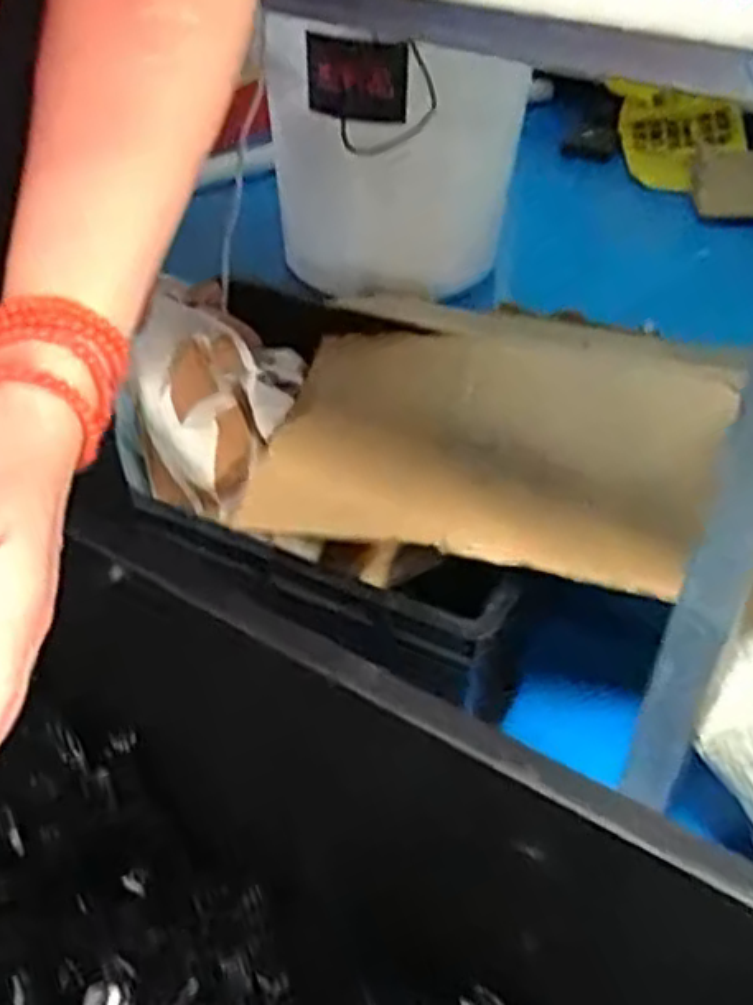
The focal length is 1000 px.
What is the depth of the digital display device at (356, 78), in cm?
133.9
